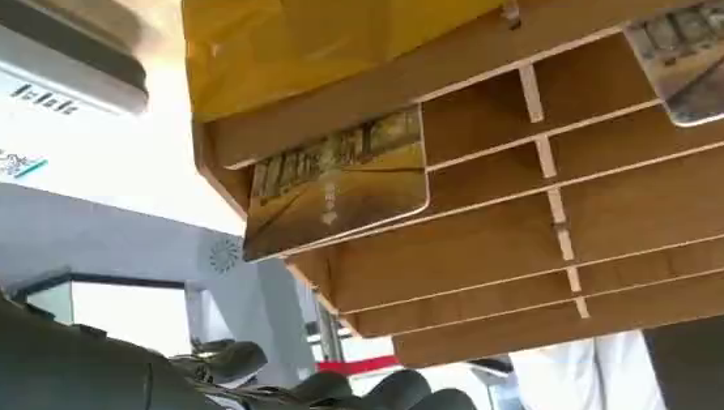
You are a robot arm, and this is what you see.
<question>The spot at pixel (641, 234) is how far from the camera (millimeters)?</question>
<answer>222mm</answer>
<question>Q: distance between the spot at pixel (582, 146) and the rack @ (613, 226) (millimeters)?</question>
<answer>50mm</answer>
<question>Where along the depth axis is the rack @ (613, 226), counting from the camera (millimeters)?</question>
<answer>226mm</answer>
